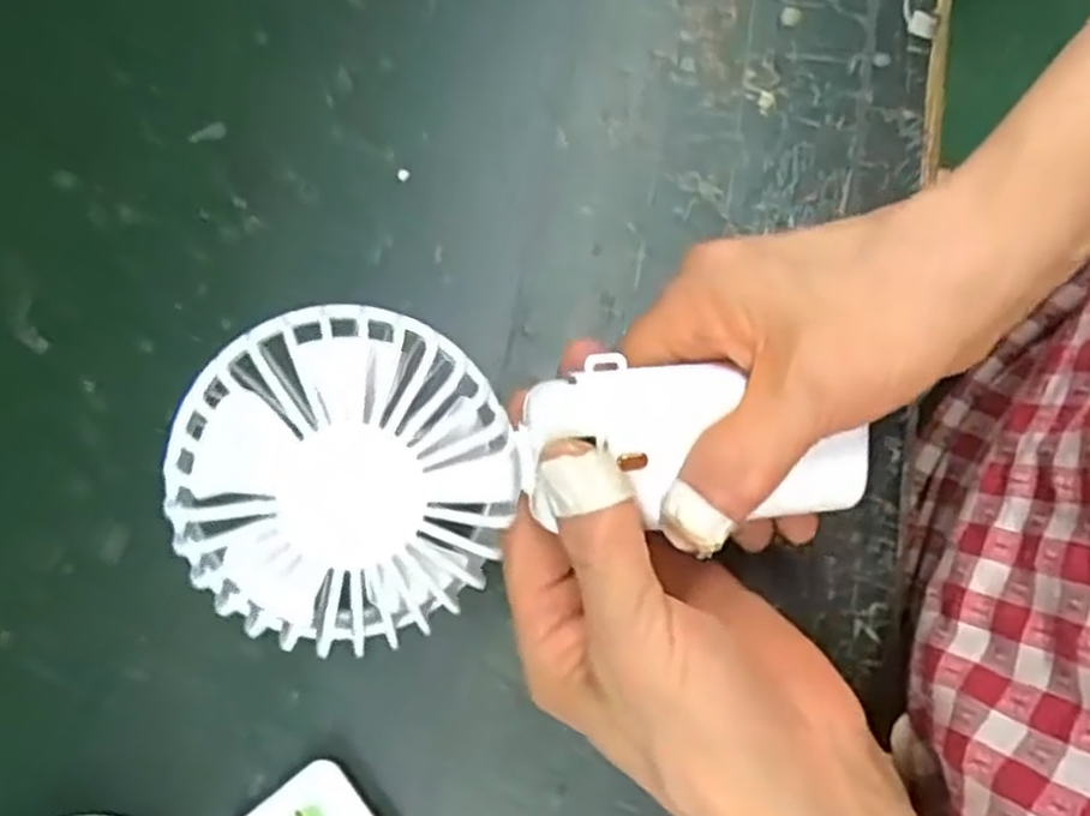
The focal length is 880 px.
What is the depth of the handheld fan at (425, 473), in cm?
23.3
